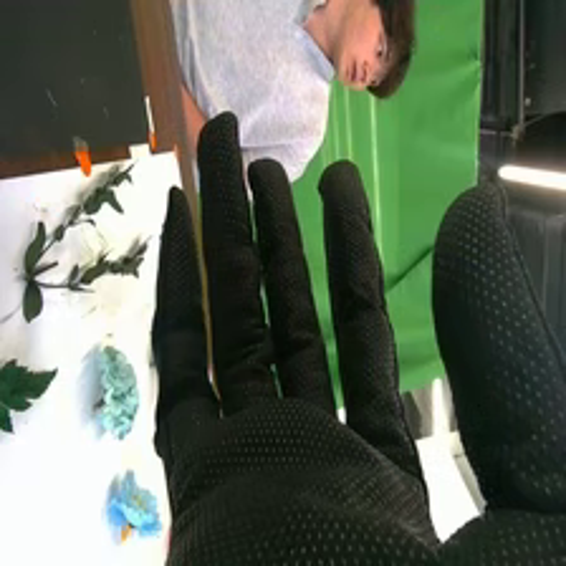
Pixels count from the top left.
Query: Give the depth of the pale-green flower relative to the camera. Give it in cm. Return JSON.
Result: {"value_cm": 23.2}
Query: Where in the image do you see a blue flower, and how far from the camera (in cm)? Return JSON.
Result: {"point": [132, 506], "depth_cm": 24.2}
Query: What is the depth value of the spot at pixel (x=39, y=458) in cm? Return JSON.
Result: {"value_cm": 18.5}
